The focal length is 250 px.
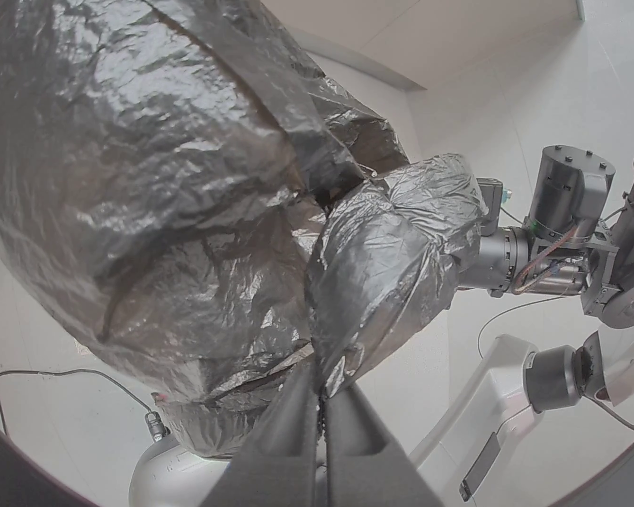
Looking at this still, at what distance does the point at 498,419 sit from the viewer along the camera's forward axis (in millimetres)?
231

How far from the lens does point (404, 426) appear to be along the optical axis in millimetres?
808

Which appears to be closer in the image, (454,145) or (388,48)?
(388,48)

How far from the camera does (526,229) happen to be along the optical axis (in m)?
0.162

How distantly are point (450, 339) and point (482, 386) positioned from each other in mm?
817

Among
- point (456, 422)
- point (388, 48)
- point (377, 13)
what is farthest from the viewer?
point (388, 48)

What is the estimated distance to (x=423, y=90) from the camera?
0.859 meters

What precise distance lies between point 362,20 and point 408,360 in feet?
3.561

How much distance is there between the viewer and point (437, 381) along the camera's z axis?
91.8cm

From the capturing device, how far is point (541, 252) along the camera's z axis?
0.498 ft

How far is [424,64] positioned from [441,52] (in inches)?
3.12

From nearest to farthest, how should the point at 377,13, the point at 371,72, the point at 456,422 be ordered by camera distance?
the point at 456,422 → the point at 377,13 → the point at 371,72

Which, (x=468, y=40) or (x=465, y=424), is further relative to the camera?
(x=468, y=40)

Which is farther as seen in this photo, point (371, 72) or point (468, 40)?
point (371, 72)

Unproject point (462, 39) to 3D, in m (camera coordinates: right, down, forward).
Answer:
(0.466, -0.667, 0.531)

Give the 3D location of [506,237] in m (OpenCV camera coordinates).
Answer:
(0.153, -0.011, 0.167)

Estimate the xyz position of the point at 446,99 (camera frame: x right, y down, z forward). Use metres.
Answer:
(0.514, -0.601, 0.786)

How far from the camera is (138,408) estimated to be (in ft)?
1.201

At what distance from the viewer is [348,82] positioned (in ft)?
2.413

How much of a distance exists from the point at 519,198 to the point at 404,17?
0.658m

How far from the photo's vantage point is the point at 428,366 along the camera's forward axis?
0.884 metres

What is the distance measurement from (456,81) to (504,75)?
0.194 meters

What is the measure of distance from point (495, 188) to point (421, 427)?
1092 mm
